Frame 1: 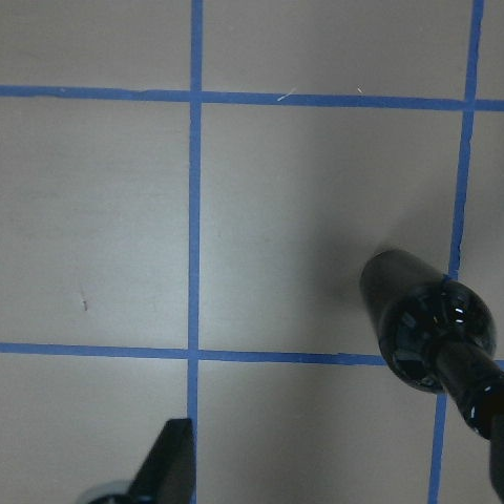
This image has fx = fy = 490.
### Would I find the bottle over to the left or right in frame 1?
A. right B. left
A.

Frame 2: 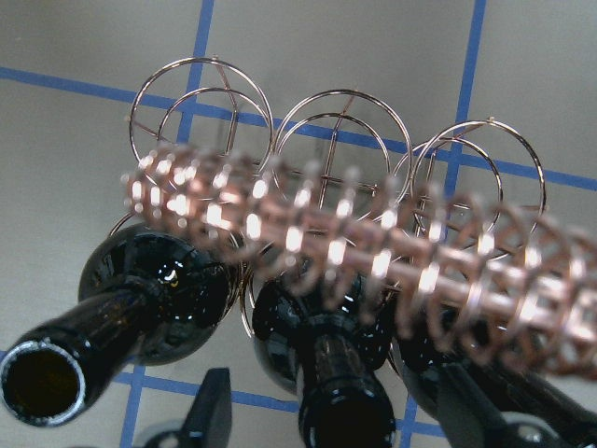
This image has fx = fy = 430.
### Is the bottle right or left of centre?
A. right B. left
B.

